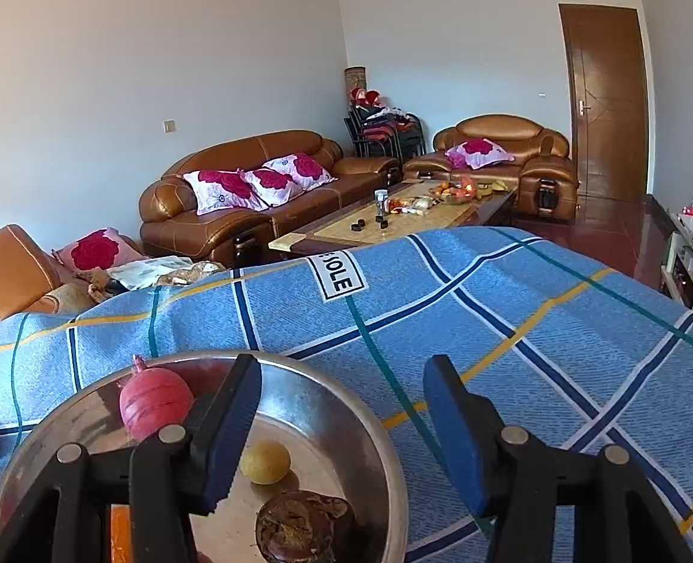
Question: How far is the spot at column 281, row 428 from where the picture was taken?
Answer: The spot at column 281, row 428 sits about 0.21 m away.

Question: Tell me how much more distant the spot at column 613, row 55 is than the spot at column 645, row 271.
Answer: Roughly 0.63 m.

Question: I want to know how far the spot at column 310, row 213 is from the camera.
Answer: The camera is 2.42 m from the spot at column 310, row 213.

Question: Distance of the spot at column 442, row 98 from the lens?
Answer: Roughly 3.60 m from the viewpoint.

